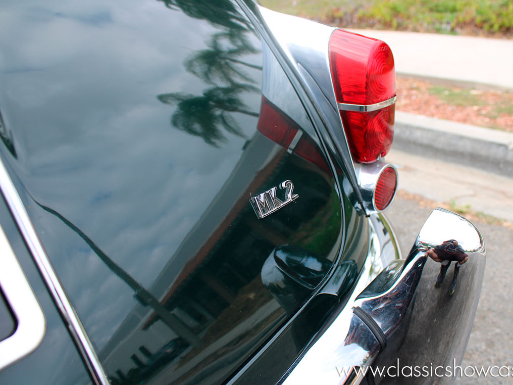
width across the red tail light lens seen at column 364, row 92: 7.9 cm.
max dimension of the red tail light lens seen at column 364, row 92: 17.2 cm.
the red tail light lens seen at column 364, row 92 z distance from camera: 79.0 cm.
